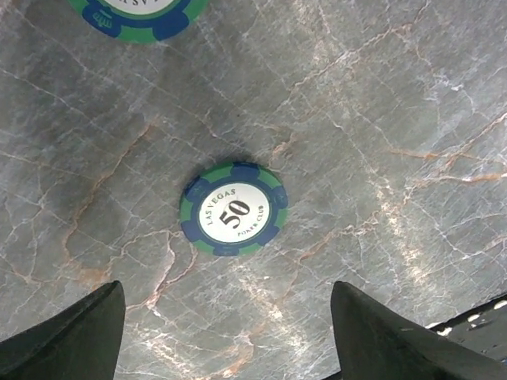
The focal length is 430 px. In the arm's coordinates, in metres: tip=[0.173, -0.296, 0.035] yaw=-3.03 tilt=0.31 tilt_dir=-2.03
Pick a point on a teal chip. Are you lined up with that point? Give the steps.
Teal chip: at (233, 209)
Spot straight below the gripper: (217, 251)
Error right in the image ≈ 0.006 m
Error up in the image ≈ 0.018 m
Image right, in the arm's axes = (cos(yaw), sin(yaw)) = (cos(-3.03), sin(-3.03)) = (-0.994, -0.111)
Image up, in the arm's axes = (-sin(yaw), cos(yaw)) = (0.111, -0.994)
Move = error right × image right + error up × image up = 0.006 × (-0.994, -0.111) + 0.018 × (0.111, -0.994) = (-0.004, -0.019) m
Target = tip + move = (0.173, -0.296) + (-0.004, -0.019) = (0.169, -0.315) m
Distance to move = √((-0.004)² + (-0.019)²) = 0.019 m
Lined up (within 0.02 m)? 0.019 < 0.02, so yes
